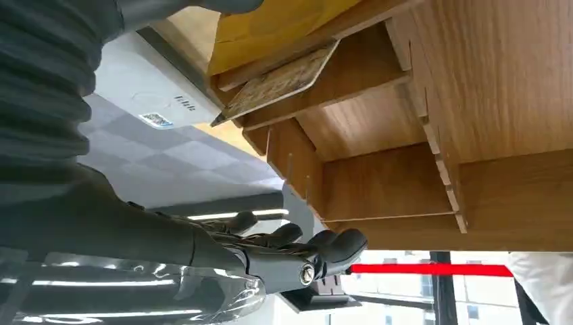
distance from camera to pixel (319, 90), in m? Use a full sentence. Pixel (319, 90) is at a depth of 0.151 metres.
distance from camera to pixel (252, 205), in m? Use a full sentence. Pixel (252, 205) is at a depth of 3.635 metres.
distance from camera to pixel (495, 143), in m? Use a full sentence. Pixel (495, 143) is at a depth of 0.190 metres.
distance from camera to pixel (311, 53), in m? Use a full sentence. Pixel (311, 53) is at a depth of 0.130 metres.
distance from camera to pixel (345, 196), in m? Use a full sentence. Pixel (345, 196) is at a depth of 0.229 metres.
